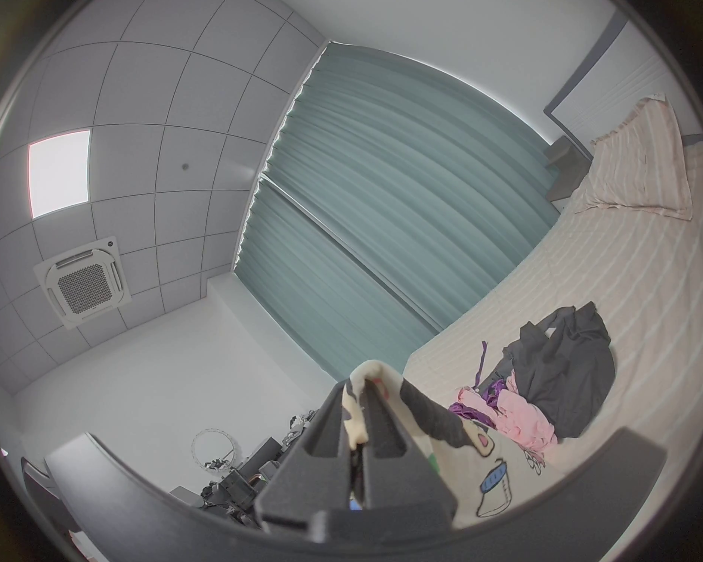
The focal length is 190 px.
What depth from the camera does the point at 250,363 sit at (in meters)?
2.318

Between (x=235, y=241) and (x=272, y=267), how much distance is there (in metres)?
0.776

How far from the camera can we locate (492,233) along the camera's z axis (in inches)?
48.43

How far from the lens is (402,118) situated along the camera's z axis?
4.064 ft

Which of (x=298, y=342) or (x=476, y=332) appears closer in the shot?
(x=476, y=332)

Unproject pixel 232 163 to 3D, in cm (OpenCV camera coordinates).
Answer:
(-125.8, -124.0, 164.6)

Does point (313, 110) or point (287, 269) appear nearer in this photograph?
point (313, 110)

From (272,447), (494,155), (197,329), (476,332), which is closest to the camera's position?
(476,332)

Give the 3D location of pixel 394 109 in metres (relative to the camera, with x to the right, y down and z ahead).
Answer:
(0.350, -1.396, 1.236)

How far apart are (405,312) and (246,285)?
2.401m

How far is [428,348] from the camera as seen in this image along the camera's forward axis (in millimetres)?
1345

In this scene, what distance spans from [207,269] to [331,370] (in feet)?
7.432

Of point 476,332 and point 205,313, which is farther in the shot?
point 205,313

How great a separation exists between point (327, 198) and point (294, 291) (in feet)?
3.867

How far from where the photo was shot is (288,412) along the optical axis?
2.117m

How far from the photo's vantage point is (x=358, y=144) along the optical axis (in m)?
1.460

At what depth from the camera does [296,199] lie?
1895 mm

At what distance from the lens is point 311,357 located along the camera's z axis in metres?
2.550

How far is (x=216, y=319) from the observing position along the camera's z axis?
8.153 ft

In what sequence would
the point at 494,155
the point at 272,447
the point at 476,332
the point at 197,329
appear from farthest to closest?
1. the point at 197,329
2. the point at 272,447
3. the point at 494,155
4. the point at 476,332

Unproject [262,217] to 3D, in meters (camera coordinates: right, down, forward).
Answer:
(-1.101, -0.786, 2.210)

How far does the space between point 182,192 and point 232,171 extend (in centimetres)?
56.9

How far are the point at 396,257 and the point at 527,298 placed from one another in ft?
3.484
